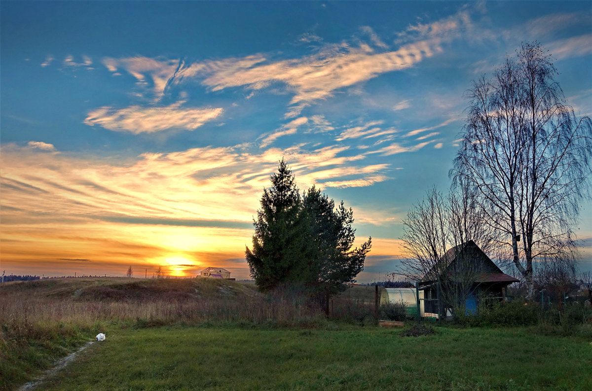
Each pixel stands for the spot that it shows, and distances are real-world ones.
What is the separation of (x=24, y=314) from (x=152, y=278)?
37.8 metres

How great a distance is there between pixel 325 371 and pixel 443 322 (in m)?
15.5

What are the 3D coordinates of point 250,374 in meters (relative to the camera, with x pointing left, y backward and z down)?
(1.09, -9.47, 4.27)

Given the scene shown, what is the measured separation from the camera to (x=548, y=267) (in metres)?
22.0

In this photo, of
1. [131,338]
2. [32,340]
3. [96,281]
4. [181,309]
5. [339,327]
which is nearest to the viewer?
[32,340]

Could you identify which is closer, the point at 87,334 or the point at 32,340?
the point at 32,340

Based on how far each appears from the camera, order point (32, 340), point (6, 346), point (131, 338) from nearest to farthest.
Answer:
point (6, 346) → point (32, 340) → point (131, 338)

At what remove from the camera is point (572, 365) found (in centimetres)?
977

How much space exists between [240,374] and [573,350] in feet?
33.2

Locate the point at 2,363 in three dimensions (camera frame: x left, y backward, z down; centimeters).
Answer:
(676, -914, 387)

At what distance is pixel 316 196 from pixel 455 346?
68.9ft

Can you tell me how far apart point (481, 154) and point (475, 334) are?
11421 mm

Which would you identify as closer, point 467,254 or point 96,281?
point 467,254

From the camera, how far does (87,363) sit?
11117 mm

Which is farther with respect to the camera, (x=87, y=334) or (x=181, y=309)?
(x=181, y=309)

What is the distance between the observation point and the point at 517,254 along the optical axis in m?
22.7

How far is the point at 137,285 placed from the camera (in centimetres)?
4594

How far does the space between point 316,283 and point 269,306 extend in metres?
10.0

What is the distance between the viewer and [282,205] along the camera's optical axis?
94.7 feet

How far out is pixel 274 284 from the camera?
27.3m

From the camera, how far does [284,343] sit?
13.7 m

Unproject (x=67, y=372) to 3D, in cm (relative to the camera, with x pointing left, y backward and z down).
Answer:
(584, -1015, 452)

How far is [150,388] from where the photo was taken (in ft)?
27.1
